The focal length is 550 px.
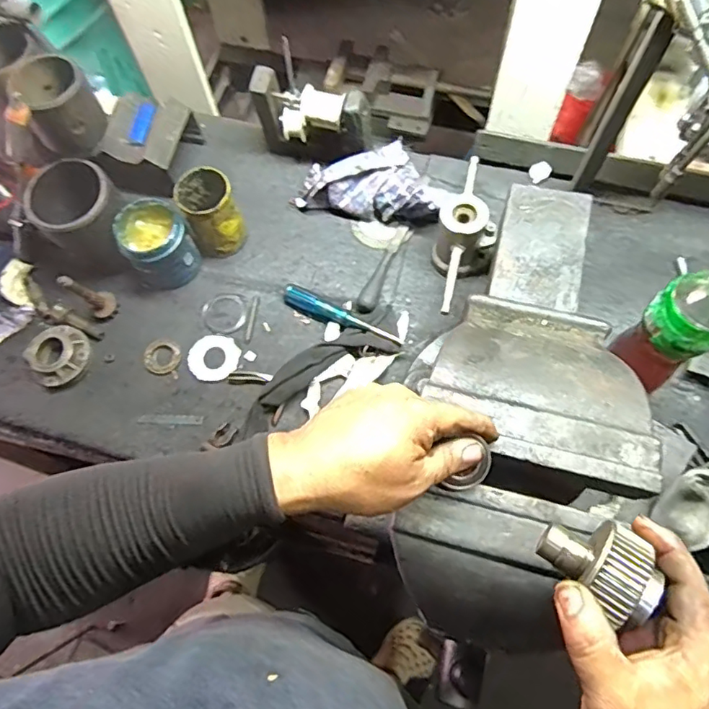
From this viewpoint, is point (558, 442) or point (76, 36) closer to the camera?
point (558, 442)

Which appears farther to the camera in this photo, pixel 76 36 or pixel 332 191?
pixel 76 36

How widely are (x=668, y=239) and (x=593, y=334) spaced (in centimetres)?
36.3

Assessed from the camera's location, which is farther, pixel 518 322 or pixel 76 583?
pixel 518 322

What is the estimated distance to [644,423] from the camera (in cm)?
45.2

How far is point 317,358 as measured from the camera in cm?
73.9

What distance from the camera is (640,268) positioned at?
794 millimetres

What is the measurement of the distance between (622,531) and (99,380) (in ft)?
2.27

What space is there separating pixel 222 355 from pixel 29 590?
45.9 centimetres

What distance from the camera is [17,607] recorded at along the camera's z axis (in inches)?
13.57

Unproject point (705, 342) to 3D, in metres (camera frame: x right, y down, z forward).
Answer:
(0.362, -0.012, 0.561)

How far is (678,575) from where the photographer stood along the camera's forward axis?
12.87 inches

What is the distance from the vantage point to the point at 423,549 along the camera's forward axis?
16.80 inches

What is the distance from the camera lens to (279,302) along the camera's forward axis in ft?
2.64

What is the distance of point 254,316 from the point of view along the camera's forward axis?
0.80 metres

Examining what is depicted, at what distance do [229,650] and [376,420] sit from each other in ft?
0.59

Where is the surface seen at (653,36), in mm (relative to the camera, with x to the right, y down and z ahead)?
(321, -341, 585)

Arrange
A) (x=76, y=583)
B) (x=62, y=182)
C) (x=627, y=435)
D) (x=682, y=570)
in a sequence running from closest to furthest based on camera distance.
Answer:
(x=682, y=570)
(x=76, y=583)
(x=627, y=435)
(x=62, y=182)

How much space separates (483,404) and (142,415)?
1.614 feet

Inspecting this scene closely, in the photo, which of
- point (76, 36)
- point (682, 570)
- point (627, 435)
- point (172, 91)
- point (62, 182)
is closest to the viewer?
point (682, 570)

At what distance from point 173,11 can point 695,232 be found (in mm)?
900

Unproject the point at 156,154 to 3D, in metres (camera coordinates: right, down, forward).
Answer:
(-0.287, -0.291, 0.802)

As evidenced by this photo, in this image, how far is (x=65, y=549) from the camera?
0.36 meters
